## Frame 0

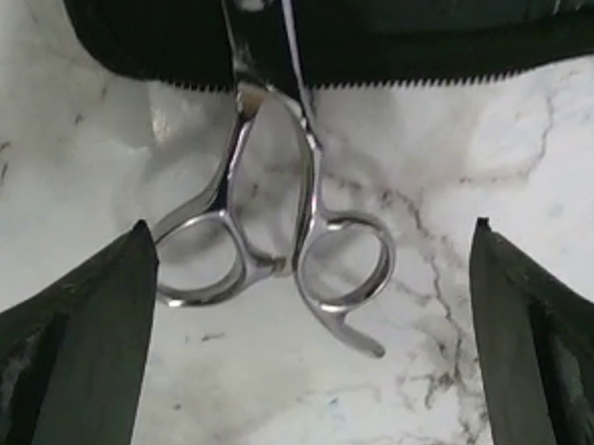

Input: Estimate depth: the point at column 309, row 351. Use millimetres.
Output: 213 mm
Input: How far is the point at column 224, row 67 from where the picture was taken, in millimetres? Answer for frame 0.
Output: 149 mm
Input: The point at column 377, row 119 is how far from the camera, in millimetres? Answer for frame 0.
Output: 173 mm
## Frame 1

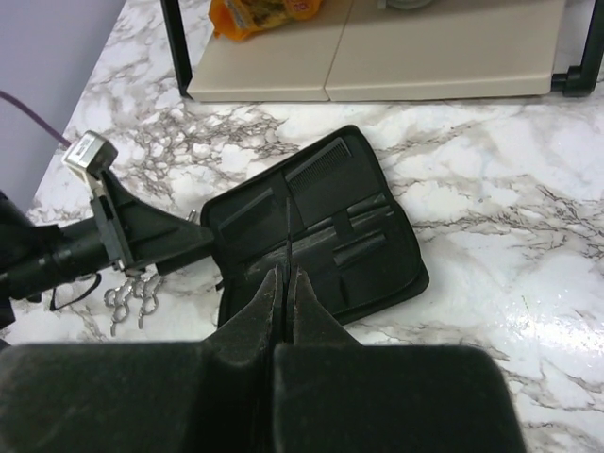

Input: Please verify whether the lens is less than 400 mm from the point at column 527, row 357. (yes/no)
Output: Yes
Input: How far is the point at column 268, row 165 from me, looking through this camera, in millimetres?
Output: 474 mm
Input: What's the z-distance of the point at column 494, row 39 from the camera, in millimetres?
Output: 361 mm
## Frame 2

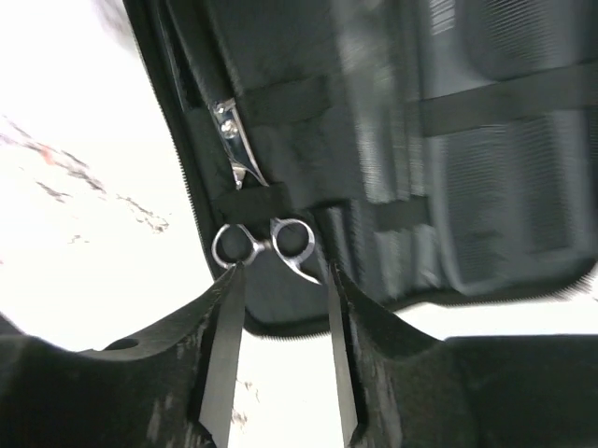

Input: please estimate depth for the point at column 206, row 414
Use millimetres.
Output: 85 mm
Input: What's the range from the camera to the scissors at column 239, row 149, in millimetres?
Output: 185 mm
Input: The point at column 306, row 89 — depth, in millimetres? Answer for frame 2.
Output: 180 mm
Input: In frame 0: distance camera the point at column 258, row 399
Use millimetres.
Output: 221 mm
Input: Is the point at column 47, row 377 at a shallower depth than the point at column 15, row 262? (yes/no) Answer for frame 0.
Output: Yes
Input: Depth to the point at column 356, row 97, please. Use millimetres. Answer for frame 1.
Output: 431 mm
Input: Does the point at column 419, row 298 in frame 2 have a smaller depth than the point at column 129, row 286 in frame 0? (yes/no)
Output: No
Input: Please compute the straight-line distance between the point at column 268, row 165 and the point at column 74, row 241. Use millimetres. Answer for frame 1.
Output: 232 mm
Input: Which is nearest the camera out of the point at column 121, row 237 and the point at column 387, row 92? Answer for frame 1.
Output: The point at column 121, row 237
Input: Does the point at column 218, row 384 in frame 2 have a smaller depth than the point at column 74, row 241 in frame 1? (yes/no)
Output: Yes
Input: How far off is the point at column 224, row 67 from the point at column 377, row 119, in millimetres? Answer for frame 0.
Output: 40 mm
